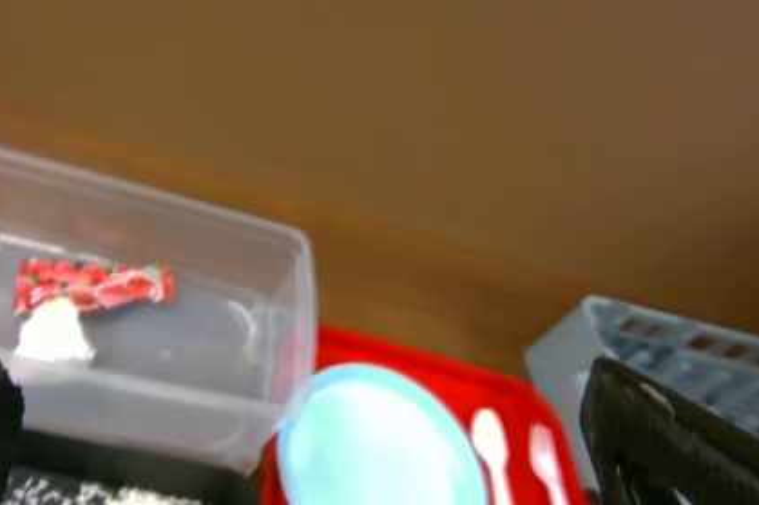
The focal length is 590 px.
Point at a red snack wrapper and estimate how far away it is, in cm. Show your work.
Pixel: (102, 286)
Opposite edges: (17, 286), (174, 286)
Span in the image = 174 − 17 = 157 px
Physical span ≈ 13.4 cm
Distance = focal length × physical span / span in the image = 590 × 13.4 / 157 = 50.4 cm
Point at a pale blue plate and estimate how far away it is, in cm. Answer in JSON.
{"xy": [375, 449], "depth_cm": 50.5}
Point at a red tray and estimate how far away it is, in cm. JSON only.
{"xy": [471, 388], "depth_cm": 59.5}
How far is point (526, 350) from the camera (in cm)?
67.6
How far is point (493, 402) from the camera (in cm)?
59.1
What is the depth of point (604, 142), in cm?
68.2
